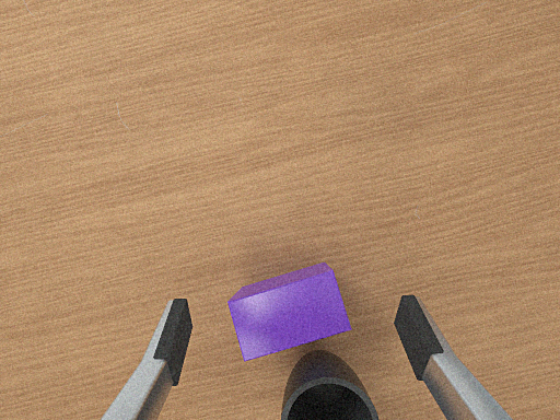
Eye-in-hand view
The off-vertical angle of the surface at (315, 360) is 6°.
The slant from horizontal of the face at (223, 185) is 0°.
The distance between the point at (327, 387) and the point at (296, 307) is 9.4 cm.
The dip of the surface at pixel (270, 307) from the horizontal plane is 0°.
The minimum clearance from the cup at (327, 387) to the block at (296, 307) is 1.9 cm.
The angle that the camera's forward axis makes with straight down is 5°.
